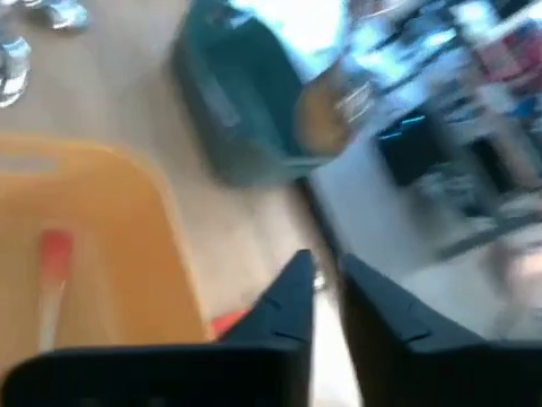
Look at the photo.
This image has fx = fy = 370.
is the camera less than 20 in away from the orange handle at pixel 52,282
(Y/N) Y
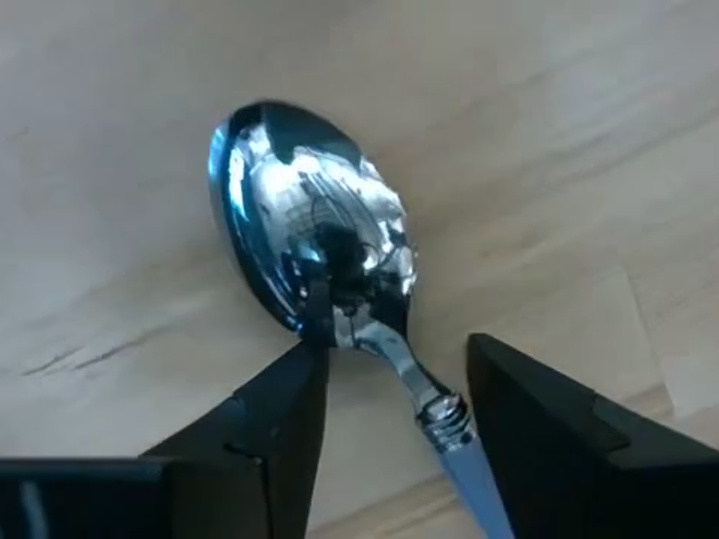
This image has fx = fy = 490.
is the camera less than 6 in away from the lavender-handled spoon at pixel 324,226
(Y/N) Y
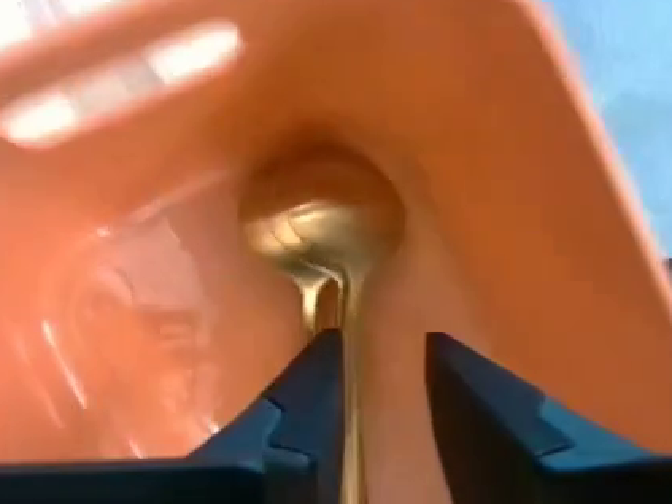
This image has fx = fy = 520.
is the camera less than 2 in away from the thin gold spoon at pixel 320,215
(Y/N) N
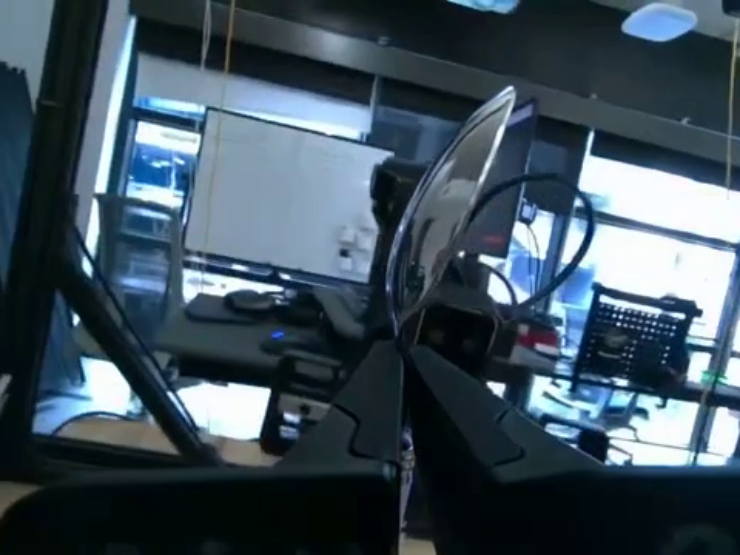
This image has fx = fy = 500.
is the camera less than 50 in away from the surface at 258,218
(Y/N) N
